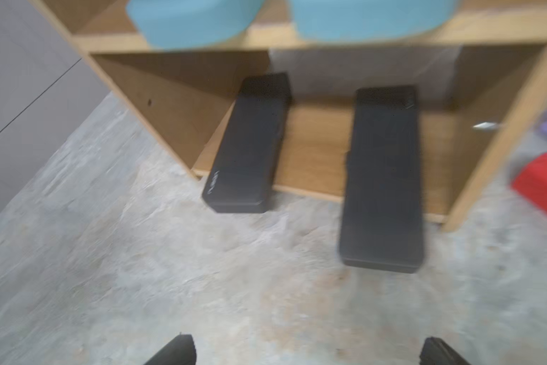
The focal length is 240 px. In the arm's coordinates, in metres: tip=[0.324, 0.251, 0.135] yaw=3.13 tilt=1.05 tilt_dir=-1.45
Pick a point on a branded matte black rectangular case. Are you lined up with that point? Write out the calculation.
Branded matte black rectangular case: pixel (237, 189)
Going straight down, the gripper lands at: (350, 359)
Gap right in the picture ≈ -0.101 m
Gap up in the picture ≈ 0.140 m
Picture right, in the arm's axes = (cos(yaw), sin(yaw)) = (cos(3.13), sin(3.13)) = (-1.000, 0.012)
Picture up, in the arm's axes = (-sin(yaw), cos(yaw)) = (-0.012, -1.000)
Move = gap right × picture right + gap up × picture up = -0.101 × (-1.000, 0.012) + 0.140 × (-0.012, -1.000) = (0.099, -0.141) m
Goal = tip + move = (0.324, 0.251) + (0.099, -0.141) = (0.423, 0.110) m
Distance to move = √(0.099² + (-0.141)²) = 0.172 m
Lined up (within 0.02 m)? 0.172 ≥ 0.02, so no
